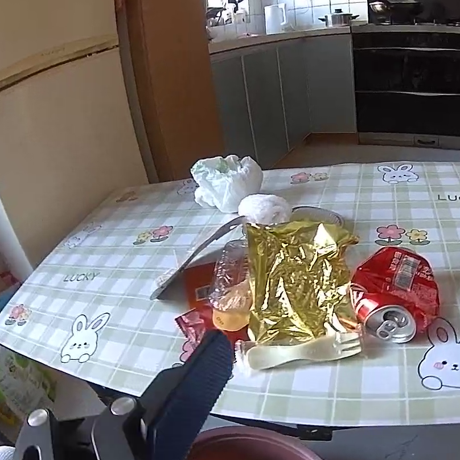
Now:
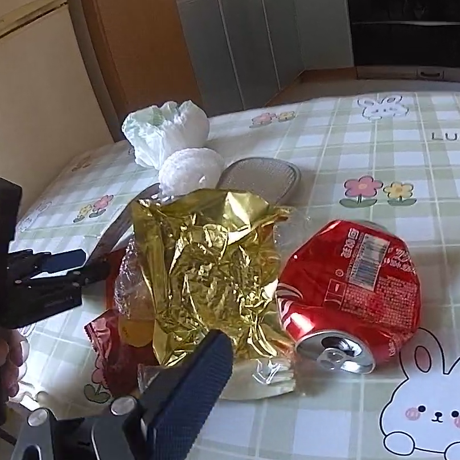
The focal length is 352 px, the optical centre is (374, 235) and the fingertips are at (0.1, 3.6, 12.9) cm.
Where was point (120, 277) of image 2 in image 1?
[219, 280]
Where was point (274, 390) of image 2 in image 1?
[346, 353]
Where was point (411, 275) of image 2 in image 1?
[433, 283]
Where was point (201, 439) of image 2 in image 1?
[291, 390]
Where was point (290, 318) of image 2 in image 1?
[361, 304]
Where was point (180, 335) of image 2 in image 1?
[273, 320]
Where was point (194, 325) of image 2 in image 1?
[285, 313]
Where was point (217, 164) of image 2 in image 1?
[288, 207]
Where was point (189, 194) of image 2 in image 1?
[285, 223]
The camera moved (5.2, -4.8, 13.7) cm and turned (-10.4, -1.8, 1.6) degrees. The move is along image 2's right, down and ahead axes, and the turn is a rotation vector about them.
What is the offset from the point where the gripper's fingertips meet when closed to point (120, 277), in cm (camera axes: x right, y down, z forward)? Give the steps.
Match in image 1: (219, 280)
Lens distortion: too large to triangulate
Depth by eye ≈ 24.5 cm
Right of the camera ≈ -22.0 cm
Down from the camera ≈ 3.6 cm
From the fingertips = (right, down, depth) - fingertips = (-22.0, 3.6, 24.5) - (0.1, 3.6, 12.9) = (-22.1, 0.0, 11.6) cm
Would the fingertips close on that exact spot? no
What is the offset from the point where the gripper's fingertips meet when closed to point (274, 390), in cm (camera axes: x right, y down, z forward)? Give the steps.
Match in image 1: (346, 353)
Lens distortion: too large to triangulate
Depth by eye ≈ 20.9 cm
Right of the camera ≈ -6.6 cm
Down from the camera ≈ 10.2 cm
From the fingertips = (right, down, depth) - fingertips = (-6.6, 10.2, 20.9) - (0.1, 3.6, 12.9) = (-6.7, 6.6, 8.0) cm
Would the fingertips close on that exact spot? no
